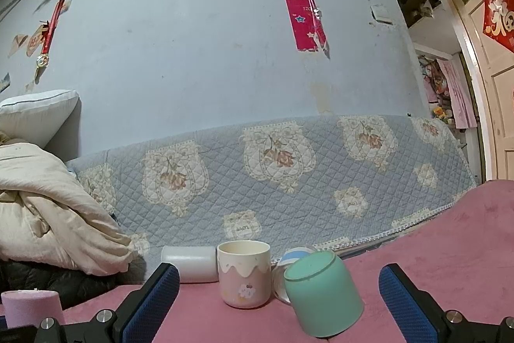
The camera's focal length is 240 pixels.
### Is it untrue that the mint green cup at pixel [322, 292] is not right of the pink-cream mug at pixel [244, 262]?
yes

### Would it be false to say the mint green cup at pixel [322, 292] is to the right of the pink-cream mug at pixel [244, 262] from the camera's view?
no

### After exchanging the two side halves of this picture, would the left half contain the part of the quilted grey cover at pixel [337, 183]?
yes

